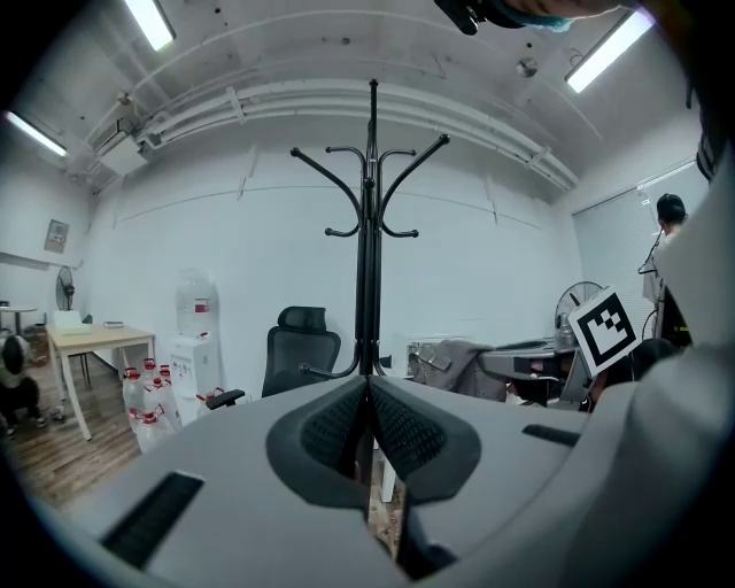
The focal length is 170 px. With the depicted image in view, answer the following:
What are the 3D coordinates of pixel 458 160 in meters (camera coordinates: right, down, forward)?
(1.034, -1.484, 1.553)

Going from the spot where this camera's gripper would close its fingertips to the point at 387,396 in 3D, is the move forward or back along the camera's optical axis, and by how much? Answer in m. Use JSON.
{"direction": "back", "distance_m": 0.020}

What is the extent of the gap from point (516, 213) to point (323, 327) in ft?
7.74

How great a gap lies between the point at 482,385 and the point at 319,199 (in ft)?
5.21

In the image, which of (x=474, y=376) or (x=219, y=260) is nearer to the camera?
(x=474, y=376)

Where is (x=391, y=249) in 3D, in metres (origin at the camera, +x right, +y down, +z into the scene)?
(0.194, -0.338, 1.379)

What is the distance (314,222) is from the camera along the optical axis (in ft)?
4.40

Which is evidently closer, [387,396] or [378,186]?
[387,396]

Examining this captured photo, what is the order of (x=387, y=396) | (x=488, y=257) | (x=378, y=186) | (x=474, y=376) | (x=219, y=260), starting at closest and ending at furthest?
(x=387, y=396), (x=474, y=376), (x=378, y=186), (x=219, y=260), (x=488, y=257)

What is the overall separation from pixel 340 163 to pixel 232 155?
4.092 feet

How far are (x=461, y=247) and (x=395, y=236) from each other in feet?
4.23

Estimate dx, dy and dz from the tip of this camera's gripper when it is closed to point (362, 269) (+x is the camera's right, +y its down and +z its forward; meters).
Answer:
(-0.018, -0.101, 0.259)

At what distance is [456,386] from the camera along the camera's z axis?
196mm

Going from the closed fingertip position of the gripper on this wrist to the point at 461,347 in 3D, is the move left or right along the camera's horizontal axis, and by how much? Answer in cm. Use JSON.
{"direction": "right", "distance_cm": 11.9}

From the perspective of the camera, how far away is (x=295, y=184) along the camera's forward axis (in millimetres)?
1352

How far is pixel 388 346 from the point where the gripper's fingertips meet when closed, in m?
1.28

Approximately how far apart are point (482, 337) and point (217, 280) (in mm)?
2405

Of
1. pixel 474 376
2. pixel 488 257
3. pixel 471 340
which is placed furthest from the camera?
pixel 488 257

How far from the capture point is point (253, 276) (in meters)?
1.26

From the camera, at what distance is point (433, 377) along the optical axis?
21.4 centimetres

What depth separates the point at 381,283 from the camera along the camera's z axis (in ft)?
4.44

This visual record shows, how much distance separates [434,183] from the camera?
58.20 inches

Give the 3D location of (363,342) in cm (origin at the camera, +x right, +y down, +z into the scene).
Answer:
(-0.8, 10.8, 35.6)

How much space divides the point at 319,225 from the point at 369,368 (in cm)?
127.5

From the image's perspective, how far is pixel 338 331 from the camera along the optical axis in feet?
4.27

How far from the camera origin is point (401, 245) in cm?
138.9

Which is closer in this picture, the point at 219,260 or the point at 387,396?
the point at 387,396
